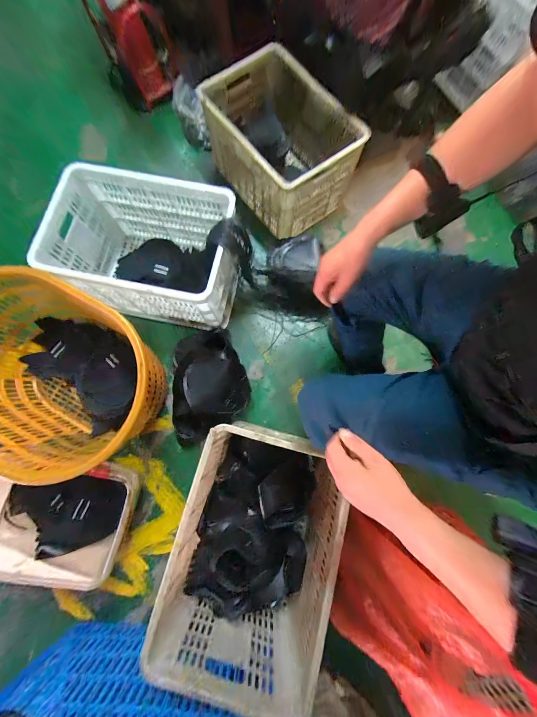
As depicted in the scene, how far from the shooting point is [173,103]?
1.102m

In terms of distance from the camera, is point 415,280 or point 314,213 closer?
point 415,280

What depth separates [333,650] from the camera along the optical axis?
745mm

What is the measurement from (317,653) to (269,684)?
18.1 cm

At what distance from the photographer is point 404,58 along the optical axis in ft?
2.566

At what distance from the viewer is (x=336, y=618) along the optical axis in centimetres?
50.1

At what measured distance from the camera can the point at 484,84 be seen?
3.526 feet

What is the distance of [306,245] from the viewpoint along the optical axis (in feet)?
2.905

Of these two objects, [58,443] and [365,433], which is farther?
[58,443]

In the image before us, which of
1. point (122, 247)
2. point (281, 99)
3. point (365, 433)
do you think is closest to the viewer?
point (365, 433)

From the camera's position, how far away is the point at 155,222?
3.001 feet

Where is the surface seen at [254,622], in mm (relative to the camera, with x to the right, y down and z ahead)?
(-38, 722, 680)

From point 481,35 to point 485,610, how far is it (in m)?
1.673

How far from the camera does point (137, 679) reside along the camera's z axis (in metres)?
0.581

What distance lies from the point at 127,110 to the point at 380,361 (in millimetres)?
1542

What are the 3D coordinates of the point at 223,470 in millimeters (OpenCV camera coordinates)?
(-135, 335, 742)

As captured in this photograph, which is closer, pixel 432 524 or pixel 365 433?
pixel 432 524

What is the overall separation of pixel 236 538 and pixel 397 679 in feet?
1.386

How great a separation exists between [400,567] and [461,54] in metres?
1.671

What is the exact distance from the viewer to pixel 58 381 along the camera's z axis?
0.897m

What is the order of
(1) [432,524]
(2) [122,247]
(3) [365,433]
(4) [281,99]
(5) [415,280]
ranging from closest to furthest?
(1) [432,524], (3) [365,433], (5) [415,280], (4) [281,99], (2) [122,247]

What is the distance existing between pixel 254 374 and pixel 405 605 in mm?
676

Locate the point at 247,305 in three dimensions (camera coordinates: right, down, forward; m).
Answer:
(-0.078, -0.199, 0.939)
